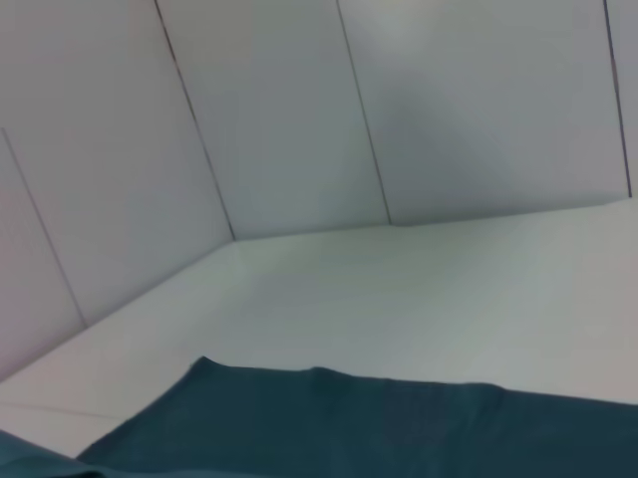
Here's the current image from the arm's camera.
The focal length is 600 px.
Question: Please tell me the depth of pixel [144, 140] as seen from the camera. Use cm.
Answer: 116.6

Question: is the camera less than 300cm away from pixel [222, 208]
Answer: Yes

Question: Between pixel [356, 433] and pixel [384, 115], how far is it, in cm?
Answer: 64.2

Question: From where the camera is, is pixel [356, 433] the more distant one compared to pixel [219, 318]?
Answer: No

Question: Say the depth of pixel [384, 115]. Use cm.
Answer: 103.5

Question: From the camera, how far is pixel [146, 167], in cm?
Answer: 116.8

Question: I want to know how far pixel [258, 420] is from the camera. Use cm.
Answer: 59.0

